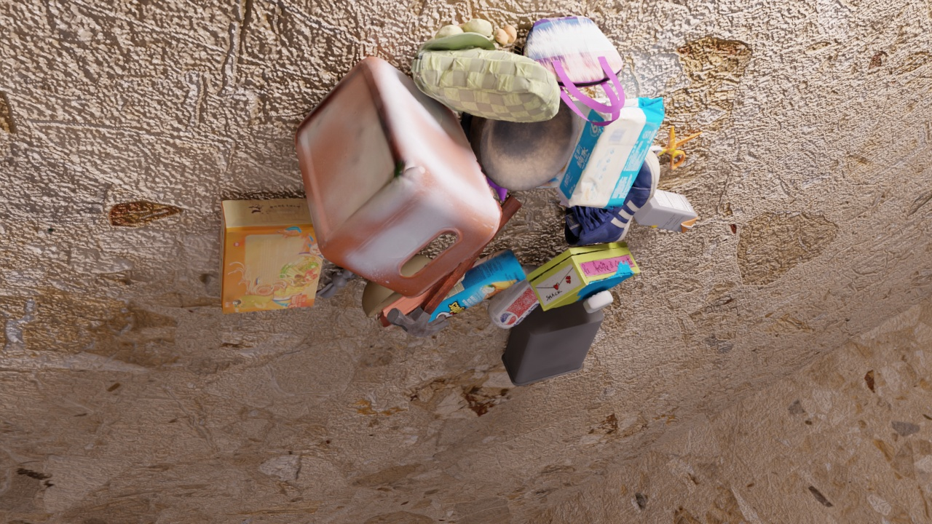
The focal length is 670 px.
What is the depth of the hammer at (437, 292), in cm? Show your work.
Edge pixels: (384, 326), (521, 203)
Actual size parallel to the image plane ≈ 32.3 cm
Size in pixels = sqrt((521 - 384)^2 + (326 - 203)^2) = 184 px
Depth = focal length * actual size / size in pixels = 670 * 32.3 / 184 = 117.6 cm
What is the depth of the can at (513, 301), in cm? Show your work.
Edge pixels: (490, 318), (534, 293)
Actual size parallel to the image plane ≈ 10.5 cm
Size in pixels = sqrt((534 - 490)^2 + (318 - 293)^2) = 51 px
Depth = focal length * actual size / size in pixels = 670 * 10.5 / 51 = 137.9 cm
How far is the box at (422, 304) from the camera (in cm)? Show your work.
Edge pixels: (378, 316), (461, 277)
Actual size parallel to the image plane ≈ 16.6 cm
Size in pixels = sqrt((461 - 378)^2 + (316 - 277)^2) = 92 px
Depth = focal length * actual size / size in pixels = 670 * 16.6 / 92 = 120.9 cm
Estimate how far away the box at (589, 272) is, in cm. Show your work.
Edge pixels: (533, 290), (631, 252)
Actual size parallel to the image plane ≈ 20.8 cm
Size in pixels = sqrt((631 - 533)^2 + (290 - 252)^2) = 105 px
Depth = focal length * actual size / size in pixels = 670 * 20.8 / 105 = 132.7 cm
